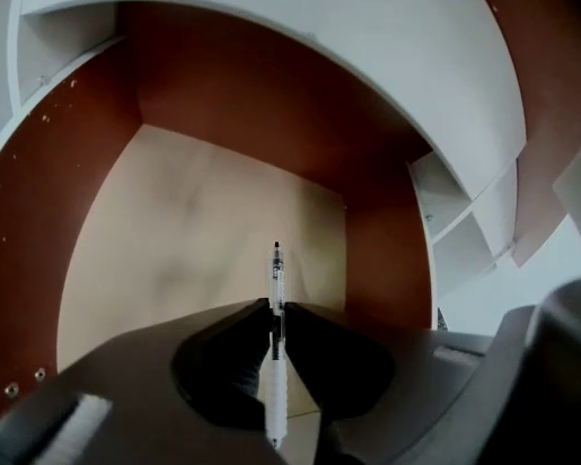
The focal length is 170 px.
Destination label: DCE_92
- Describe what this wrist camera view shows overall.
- A gripper with dark fingertips holds a slim, clear pen-like object upright in the view. Behind it is an open compartment with reddish-brown sides and a pale tan base, bordered by white panels. The wide lens makes the straight edges look curved.
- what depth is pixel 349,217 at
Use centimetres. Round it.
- Close to 23 centimetres.
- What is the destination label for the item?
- DCE_92
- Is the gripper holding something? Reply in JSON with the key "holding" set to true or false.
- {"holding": true}
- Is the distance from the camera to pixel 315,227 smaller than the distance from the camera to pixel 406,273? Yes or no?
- No.
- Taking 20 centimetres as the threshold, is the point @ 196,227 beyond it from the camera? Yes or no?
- No.
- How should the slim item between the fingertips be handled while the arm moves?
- Keep a steady, gentle grip.
